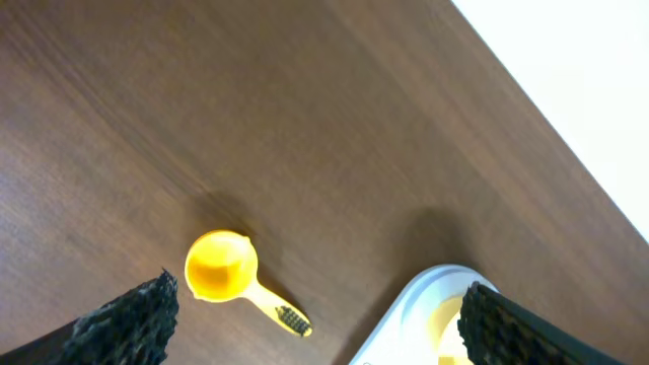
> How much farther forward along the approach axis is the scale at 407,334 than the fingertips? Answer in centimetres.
Approximately 17.4 cm.
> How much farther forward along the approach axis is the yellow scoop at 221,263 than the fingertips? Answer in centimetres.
Approximately 18.6 cm.
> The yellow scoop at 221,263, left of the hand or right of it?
Left.
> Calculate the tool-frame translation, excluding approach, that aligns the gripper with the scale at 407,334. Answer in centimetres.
8.8 cm to the right / 22.8 cm down.
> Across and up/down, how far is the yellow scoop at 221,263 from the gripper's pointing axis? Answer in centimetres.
10.2 cm to the left / 14.2 cm down.
